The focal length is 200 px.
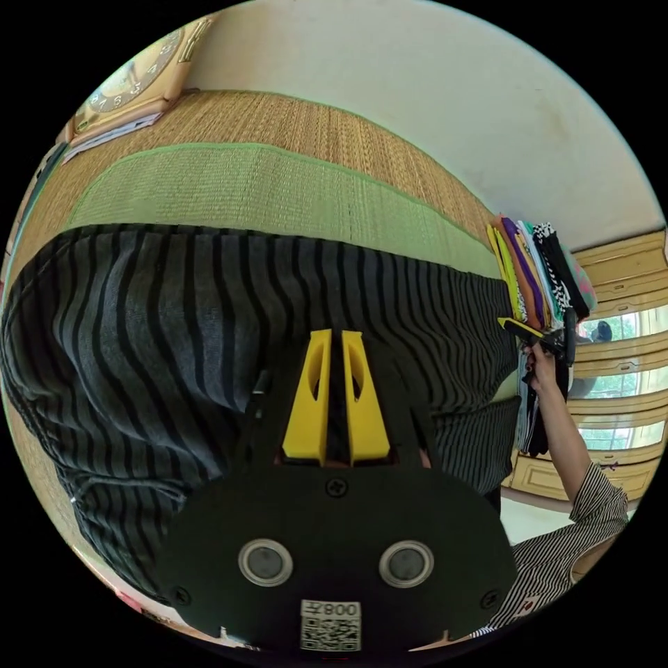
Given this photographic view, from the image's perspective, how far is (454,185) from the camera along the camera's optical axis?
531mm

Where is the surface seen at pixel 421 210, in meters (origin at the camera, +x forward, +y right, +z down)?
(0.407, 0.218, -0.327)

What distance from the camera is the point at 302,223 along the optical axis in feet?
0.90

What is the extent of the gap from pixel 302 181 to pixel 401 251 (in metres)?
0.23

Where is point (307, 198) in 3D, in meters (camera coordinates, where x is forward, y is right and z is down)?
(0.280, -0.047, -0.238)

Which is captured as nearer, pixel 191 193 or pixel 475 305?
pixel 191 193

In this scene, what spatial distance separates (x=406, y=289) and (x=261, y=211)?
26.4 centimetres

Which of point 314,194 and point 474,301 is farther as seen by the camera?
point 474,301

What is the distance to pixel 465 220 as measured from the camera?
1.713 ft

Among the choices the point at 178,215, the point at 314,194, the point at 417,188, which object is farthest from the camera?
the point at 417,188

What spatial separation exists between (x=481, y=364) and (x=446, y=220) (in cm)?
41.6

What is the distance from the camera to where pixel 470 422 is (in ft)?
1.22

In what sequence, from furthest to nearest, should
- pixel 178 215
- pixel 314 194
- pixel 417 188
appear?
pixel 417 188
pixel 314 194
pixel 178 215

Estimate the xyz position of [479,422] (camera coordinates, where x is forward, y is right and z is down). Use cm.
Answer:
(39.7, 37.1, 21.3)

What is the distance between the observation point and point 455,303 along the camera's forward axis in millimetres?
378

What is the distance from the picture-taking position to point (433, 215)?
428 mm

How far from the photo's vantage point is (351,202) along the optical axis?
317 millimetres

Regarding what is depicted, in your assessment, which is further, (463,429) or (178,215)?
(463,429)

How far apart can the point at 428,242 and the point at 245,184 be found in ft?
1.33

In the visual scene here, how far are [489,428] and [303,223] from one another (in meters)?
0.68

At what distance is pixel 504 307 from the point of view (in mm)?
536

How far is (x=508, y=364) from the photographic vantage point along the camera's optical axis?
51.4 centimetres

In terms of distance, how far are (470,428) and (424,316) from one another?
1.022 feet
